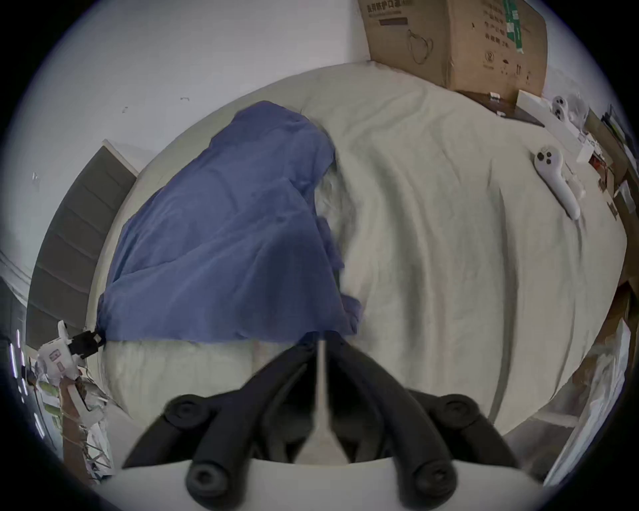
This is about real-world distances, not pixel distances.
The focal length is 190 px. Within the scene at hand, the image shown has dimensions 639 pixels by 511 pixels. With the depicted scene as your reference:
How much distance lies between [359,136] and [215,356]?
32.1 cm

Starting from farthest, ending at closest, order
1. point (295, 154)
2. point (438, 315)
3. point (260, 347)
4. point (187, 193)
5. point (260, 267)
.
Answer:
point (187, 193) → point (295, 154) → point (260, 267) → point (260, 347) → point (438, 315)

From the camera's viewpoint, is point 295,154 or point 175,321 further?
point 295,154

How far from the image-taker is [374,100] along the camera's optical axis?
0.284 metres

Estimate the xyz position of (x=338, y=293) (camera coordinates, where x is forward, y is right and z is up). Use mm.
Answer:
(142, 15, -29)

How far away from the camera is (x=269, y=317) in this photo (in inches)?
5.85

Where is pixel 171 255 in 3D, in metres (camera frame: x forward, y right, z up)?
(0.221, -0.215, 0.000)

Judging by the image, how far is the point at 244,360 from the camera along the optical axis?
142mm

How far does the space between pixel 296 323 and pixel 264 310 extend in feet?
0.102

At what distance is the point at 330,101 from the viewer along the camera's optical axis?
0.319m

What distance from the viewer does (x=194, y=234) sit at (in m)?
0.225

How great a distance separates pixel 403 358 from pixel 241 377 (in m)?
0.135

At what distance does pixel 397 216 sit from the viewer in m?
0.163

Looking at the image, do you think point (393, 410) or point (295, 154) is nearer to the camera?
point (393, 410)

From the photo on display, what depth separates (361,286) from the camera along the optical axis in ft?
0.476

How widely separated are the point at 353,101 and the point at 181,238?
40.5cm

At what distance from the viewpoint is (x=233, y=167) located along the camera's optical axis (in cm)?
26.6

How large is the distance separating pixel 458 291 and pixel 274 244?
0.163m

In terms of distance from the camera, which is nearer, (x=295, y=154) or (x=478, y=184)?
(x=478, y=184)

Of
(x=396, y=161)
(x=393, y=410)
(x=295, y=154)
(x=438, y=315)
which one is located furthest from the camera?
(x=295, y=154)

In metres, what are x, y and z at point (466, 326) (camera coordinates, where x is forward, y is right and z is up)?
(0.109, 0.111, -0.054)

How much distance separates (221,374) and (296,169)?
24.1 cm

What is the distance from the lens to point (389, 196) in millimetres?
175
